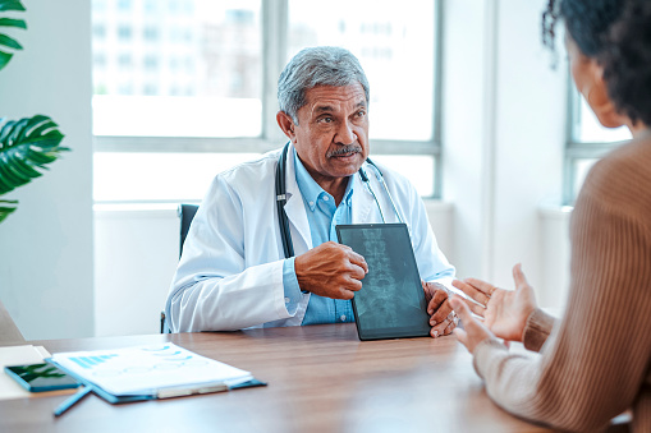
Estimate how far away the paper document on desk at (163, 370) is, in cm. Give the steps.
Endpoints: (50, 359), (252, 379)
True span ≈ 35.8 cm
Span in the image = sqrt((252 - 50)^2 + (379 - 359)^2) = 203 px
Focal length ≈ 750 px
Depth = focal length * true span / span in the image = 750 * 35.8 / 203 = 132.3 cm
